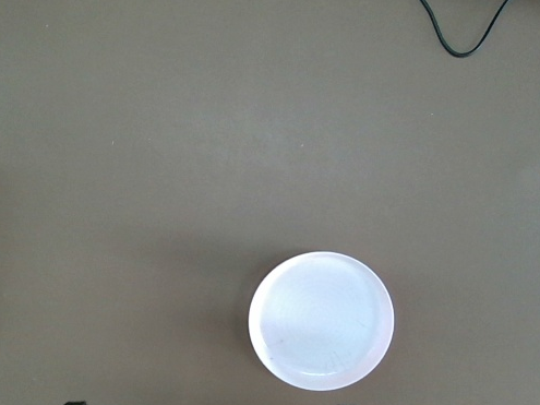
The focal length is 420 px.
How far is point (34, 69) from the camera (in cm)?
53.2
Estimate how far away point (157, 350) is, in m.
0.584
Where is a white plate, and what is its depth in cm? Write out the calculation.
Position in the image: (322, 309)
Edges: (249, 321), (393, 321)
Size in pixels = 393 - 249 = 144 px
Physical size ≈ 18.5 cm
Distance from the camera = focal length · physical size / size in pixels = 420 · 18.5 / 144 = 54.0 cm
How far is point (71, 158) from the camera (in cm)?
54.7
